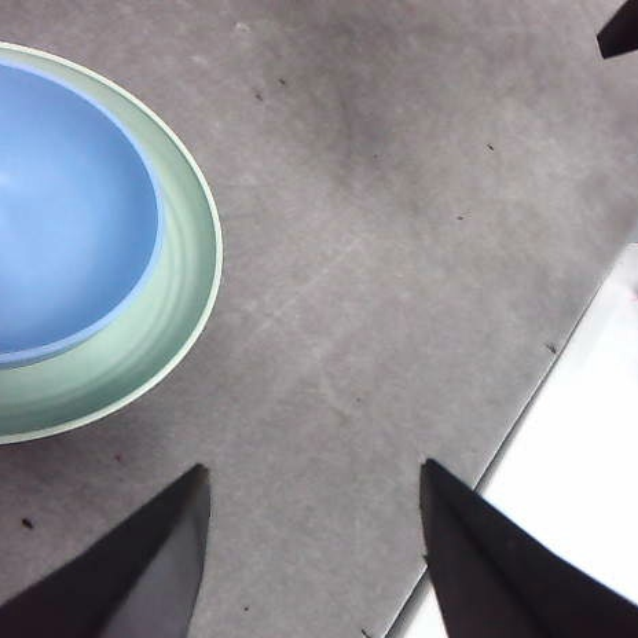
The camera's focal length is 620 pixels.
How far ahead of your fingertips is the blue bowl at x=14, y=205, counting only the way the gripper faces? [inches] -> Something like 7.1 in.
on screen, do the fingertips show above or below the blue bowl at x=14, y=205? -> The fingertips appear below the blue bowl at x=14, y=205 in the image.
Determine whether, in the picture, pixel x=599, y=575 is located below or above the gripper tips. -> In the picture, pixel x=599, y=575 is below the gripper tips.
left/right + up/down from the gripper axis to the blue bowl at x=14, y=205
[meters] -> It's 0.137 m left and 0.025 m up in the gripper's frame.
